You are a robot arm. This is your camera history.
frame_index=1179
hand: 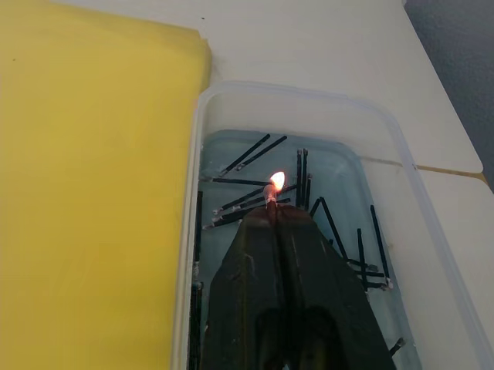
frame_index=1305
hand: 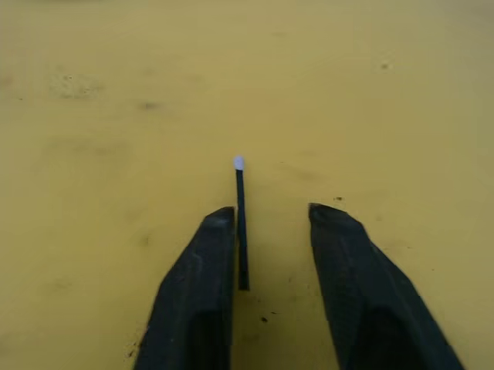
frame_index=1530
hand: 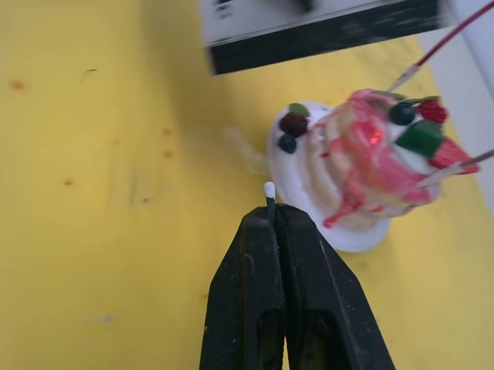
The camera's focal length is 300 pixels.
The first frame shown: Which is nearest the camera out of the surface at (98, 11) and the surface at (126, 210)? The surface at (126, 210).
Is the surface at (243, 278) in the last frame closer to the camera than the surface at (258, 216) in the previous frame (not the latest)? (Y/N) Y.
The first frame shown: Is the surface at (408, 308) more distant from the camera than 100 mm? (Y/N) Y.
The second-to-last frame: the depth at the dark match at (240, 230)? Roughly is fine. Around 95 mm.
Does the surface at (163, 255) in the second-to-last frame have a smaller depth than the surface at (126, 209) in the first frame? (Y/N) Y.
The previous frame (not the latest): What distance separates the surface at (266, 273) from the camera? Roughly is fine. Around 88 mm.
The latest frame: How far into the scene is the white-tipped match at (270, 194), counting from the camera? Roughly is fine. Around 99 mm.
